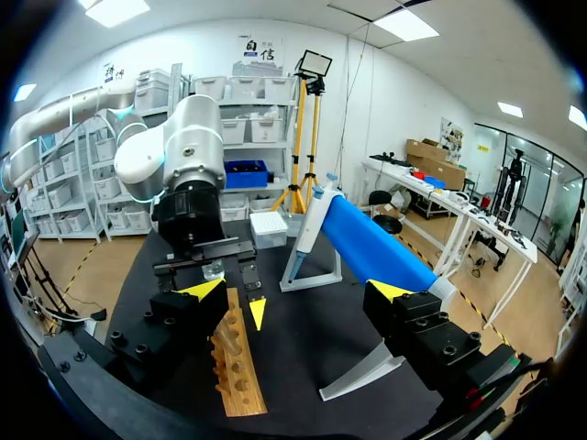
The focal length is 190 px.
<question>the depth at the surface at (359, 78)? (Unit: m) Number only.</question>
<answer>2.13</answer>
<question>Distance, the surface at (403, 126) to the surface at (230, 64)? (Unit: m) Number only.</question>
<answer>2.75</answer>
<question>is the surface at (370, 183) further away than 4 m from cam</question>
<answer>no</answer>
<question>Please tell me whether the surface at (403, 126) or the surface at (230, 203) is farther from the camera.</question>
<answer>surface at (403, 126)</answer>
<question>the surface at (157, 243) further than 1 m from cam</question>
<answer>no</answer>
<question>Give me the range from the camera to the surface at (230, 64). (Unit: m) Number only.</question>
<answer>1.64</answer>
